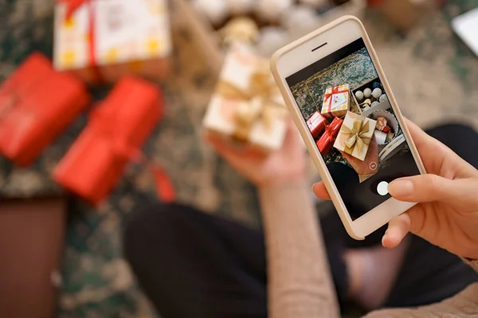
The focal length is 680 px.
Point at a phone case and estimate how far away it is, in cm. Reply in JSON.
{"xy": [303, 126], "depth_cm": 45.6}
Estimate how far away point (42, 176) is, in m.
0.801
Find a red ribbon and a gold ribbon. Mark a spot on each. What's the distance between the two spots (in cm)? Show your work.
Red ribbon: at (132, 153), depth ~ 77.7 cm
Gold ribbon: at (252, 102), depth ~ 64.7 cm
Gap in the image plane ~ 14.3 cm
Depth gap = 77.7 - 64.7 = 13.0 cm
Distance = sqrt(gap in the image plane**2 + depth gap**2) = sqrt(14.3**2 + 13.0**2) = 19.3 cm
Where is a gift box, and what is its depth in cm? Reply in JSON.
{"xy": [111, 140], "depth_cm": 76.6}
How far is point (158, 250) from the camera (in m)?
0.632
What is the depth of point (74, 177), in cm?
74.9
